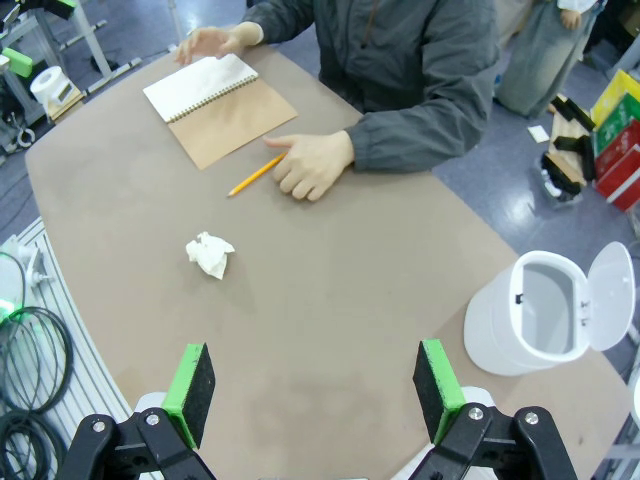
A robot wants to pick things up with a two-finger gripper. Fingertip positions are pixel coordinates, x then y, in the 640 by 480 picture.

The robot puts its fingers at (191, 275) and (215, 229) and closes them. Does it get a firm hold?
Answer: Yes

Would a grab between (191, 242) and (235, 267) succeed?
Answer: Yes

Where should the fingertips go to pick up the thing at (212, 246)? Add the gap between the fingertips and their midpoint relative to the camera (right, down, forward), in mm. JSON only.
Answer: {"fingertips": [[190, 270], [236, 240]], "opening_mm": 80, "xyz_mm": [-153, 11, 511]}

